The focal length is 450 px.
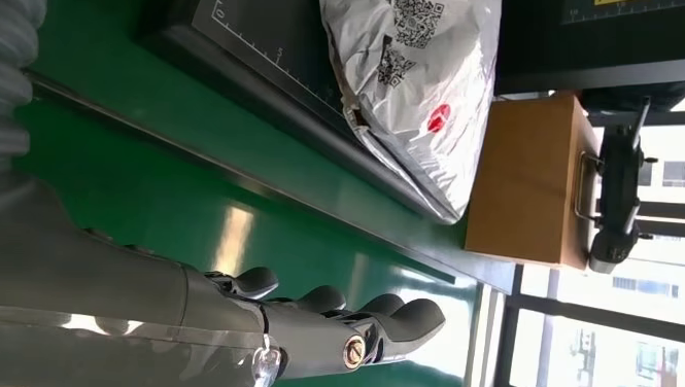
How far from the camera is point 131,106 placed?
0.744ft

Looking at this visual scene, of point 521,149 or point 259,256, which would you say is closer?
point 259,256

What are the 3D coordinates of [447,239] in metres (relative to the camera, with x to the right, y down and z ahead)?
(0.129, 0.057, 0.555)

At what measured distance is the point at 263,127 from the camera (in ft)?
0.985

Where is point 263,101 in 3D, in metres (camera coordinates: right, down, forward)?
(-0.049, -0.056, 0.268)

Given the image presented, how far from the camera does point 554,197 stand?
551 millimetres

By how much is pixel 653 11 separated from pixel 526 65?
0.364 feet

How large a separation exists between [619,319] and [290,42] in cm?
305.2

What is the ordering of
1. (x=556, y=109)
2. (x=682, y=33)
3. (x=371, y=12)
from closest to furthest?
(x=371, y=12) → (x=682, y=33) → (x=556, y=109)

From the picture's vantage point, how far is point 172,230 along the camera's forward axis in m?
0.296

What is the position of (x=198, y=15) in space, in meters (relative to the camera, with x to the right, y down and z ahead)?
(-0.072, -0.089, 0.216)

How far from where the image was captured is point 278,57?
0.263 metres

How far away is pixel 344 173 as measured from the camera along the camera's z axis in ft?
1.227

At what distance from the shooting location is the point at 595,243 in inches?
23.14

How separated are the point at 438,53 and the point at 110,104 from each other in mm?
195

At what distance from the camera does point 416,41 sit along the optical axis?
11.05 inches

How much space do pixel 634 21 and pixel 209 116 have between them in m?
0.393

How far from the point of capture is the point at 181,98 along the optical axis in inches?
9.83

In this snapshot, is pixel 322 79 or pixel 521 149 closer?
pixel 322 79

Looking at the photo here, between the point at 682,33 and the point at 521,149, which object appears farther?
the point at 521,149

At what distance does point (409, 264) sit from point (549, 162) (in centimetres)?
21.5

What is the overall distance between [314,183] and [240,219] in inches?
2.52

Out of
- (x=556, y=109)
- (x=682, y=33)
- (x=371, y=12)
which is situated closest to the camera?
(x=371, y=12)
